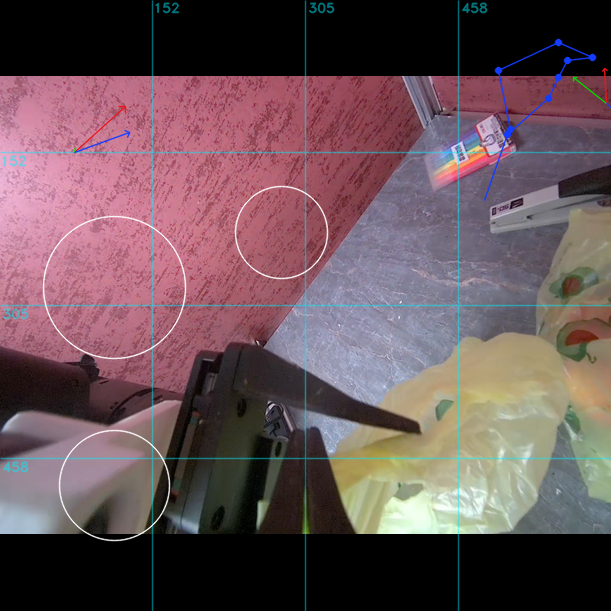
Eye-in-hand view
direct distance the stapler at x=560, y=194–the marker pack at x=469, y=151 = 20.2 centimeters
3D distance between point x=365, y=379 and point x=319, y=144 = 47.5 centimeters
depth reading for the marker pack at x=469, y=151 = 49.8 centimeters
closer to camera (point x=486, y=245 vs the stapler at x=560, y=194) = The stapler at x=560, y=194
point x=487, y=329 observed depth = 40.1 centimeters
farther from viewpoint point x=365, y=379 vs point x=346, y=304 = Point x=346, y=304
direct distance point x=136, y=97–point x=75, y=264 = 29.4 centimeters
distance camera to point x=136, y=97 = 38.7 centimeters
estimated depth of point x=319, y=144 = 55.8 centimeters
